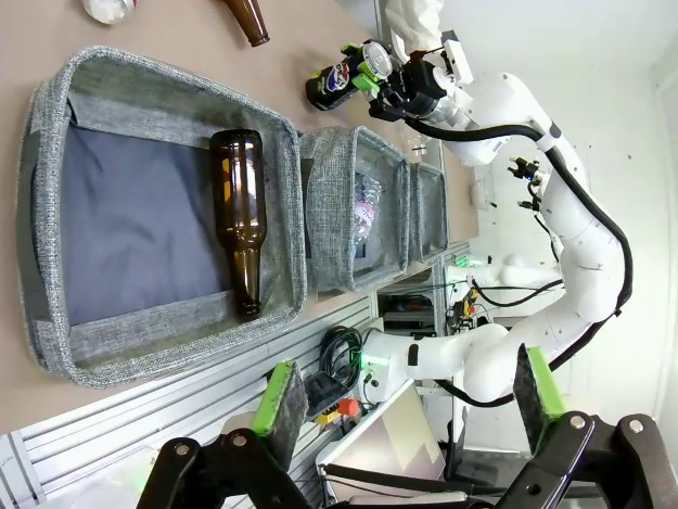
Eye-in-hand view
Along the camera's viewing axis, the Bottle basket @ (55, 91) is 0.178 m out.
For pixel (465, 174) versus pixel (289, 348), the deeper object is pixel (465, 174).
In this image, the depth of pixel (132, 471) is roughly 0.414 m.
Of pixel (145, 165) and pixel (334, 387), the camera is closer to pixel (145, 165).
